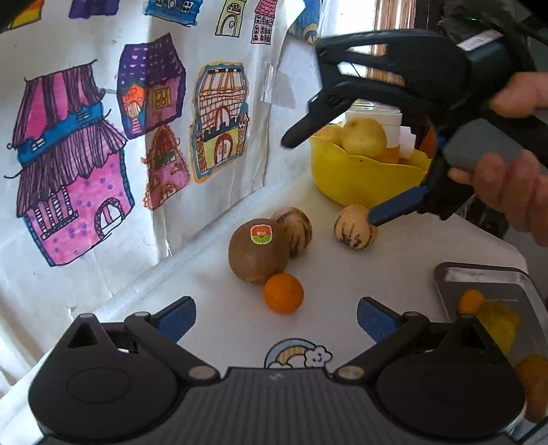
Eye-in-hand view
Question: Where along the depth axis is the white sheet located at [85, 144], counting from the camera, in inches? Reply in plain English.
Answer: The camera sees the white sheet located at [85, 144] at a depth of 4.2 inches.

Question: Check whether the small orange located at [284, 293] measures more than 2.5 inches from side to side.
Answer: Nope.

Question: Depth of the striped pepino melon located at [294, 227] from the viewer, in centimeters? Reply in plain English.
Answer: The striped pepino melon located at [294, 227] has a depth from the camera of 25.2 centimeters.

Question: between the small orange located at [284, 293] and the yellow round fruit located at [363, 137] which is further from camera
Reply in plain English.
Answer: When the small orange located at [284, 293] and the yellow round fruit located at [363, 137] are compared by camera distance, the farther is the yellow round fruit.

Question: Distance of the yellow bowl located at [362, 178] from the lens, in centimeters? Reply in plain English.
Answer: From the viewpoint of this photo, the yellow bowl located at [362, 178] is 29.8 centimeters away.

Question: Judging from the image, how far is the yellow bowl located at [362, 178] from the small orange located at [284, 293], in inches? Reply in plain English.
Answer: The distance from the yellow bowl located at [362, 178] to the small orange located at [284, 293] is 7.3 inches.

